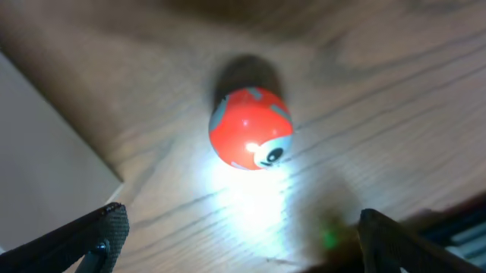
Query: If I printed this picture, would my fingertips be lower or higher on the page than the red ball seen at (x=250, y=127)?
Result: The fingertips are lower in the picture.
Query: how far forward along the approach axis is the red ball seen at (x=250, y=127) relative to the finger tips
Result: The red ball seen at (x=250, y=127) is 7.1 cm ahead.
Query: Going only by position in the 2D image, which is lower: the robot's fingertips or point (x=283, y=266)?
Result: Point (x=283, y=266) is lower in the 2D image.
